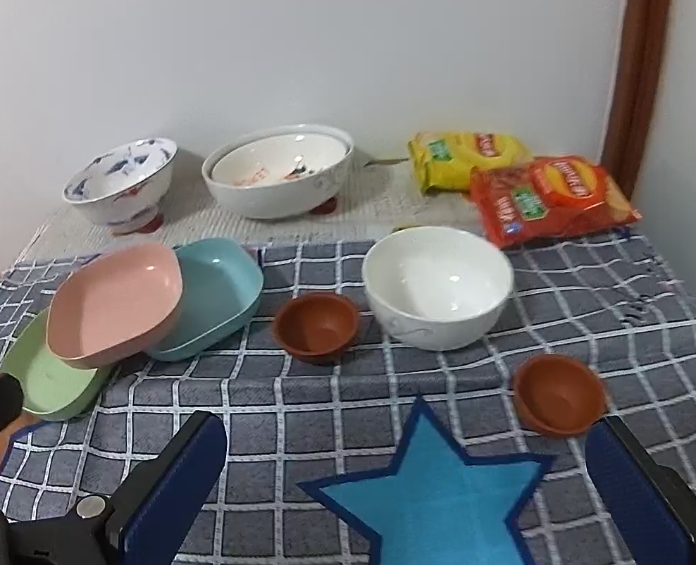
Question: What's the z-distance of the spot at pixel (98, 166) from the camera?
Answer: 57.6 cm.

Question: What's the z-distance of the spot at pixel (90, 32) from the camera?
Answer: 49.4 cm.

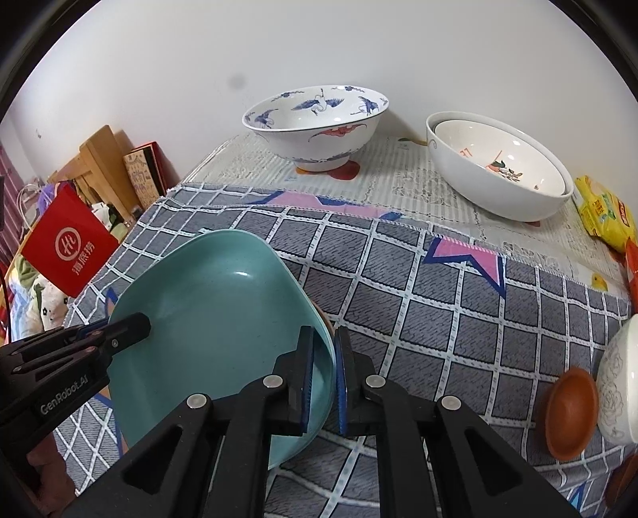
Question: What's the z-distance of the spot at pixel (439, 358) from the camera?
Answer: 15.1 cm.

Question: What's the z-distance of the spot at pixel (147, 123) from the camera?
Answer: 43.1 cm.

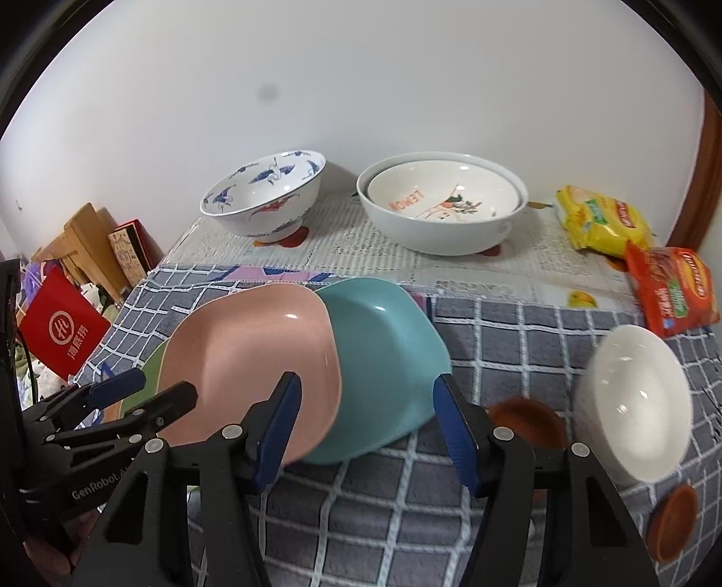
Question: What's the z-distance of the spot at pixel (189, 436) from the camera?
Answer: 15.1 cm.

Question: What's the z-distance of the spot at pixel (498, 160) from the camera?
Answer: 33.5 cm.

